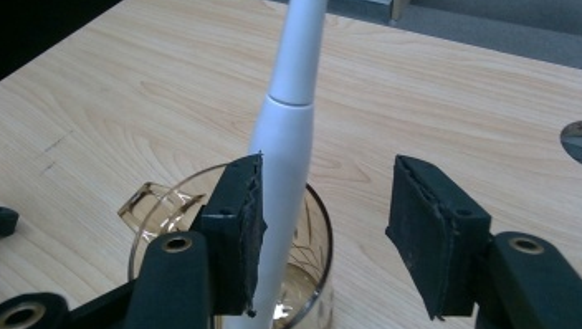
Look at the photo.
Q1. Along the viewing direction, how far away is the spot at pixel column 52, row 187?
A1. 11.6 in

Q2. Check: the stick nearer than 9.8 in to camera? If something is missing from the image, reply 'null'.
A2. yes

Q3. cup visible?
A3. yes

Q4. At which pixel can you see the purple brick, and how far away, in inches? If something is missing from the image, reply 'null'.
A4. null

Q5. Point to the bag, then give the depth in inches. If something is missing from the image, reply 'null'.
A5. null

